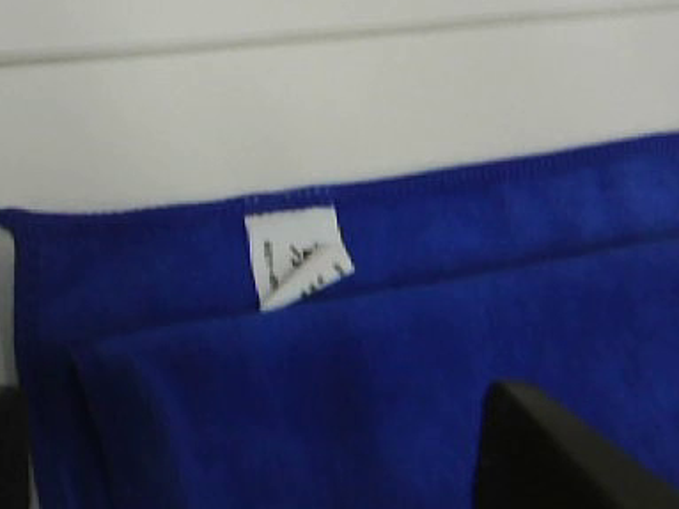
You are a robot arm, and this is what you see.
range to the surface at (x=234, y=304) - 0.21 meters
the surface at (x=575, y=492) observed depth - 0.10 meters
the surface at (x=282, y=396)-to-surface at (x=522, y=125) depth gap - 0.06 meters
